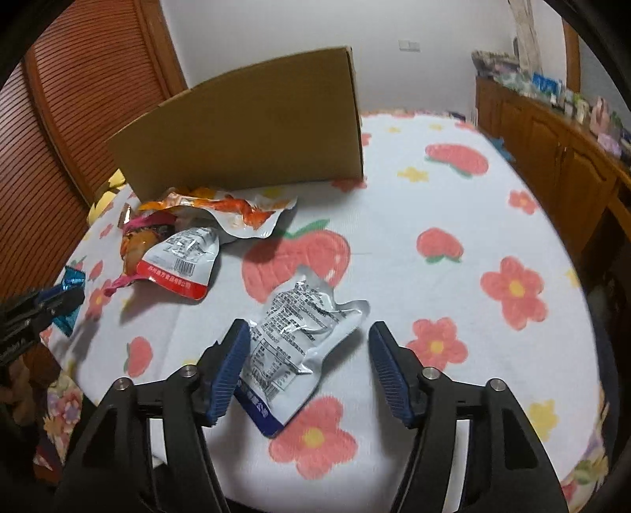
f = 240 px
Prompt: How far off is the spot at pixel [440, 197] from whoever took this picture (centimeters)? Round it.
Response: 19

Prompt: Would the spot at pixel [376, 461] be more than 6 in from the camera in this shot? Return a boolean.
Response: False

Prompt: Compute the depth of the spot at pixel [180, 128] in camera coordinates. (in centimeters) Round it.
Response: 19

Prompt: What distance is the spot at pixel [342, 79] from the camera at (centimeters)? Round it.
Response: 14

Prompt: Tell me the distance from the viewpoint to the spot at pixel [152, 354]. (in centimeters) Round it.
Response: 14

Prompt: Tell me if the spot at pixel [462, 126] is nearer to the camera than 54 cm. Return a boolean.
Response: True

